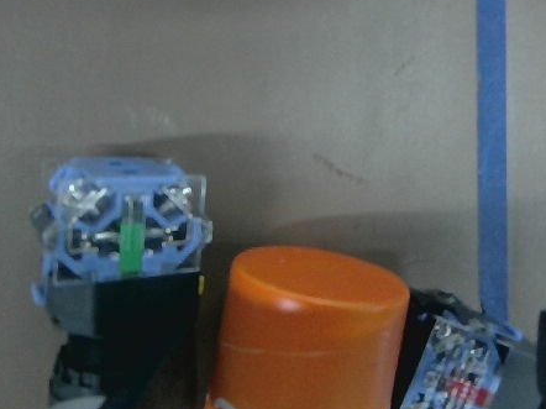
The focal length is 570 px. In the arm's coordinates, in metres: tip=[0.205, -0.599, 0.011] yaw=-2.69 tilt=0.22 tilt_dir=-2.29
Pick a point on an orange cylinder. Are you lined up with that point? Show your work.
Orange cylinder: at (313, 324)
Spot straight below the gripper: (359, 327)
Gap right in the picture ≈ -0.019 m
Gap up in the picture ≈ 0.015 m
Picture right, in the arm's axes = (cos(yaw), sin(yaw)) = (cos(-2.69), sin(-2.69)) = (-0.900, -0.436)
Picture up, in the arm's axes = (-sin(yaw), cos(yaw)) = (0.436, -0.900)
Move = gap right × picture right + gap up × picture up = -0.019 × (-0.900, -0.436) + 0.015 × (0.436, -0.900) = (0.024, -0.005) m
Target = tip + move = (0.205, -0.599) + (0.024, -0.005) = (0.229, -0.604) m
Distance to move = √(0.024² + (-0.005)²) = 0.025 m
Lined up (within 0.02 m)? 0.025 ≥ 0.02, so no
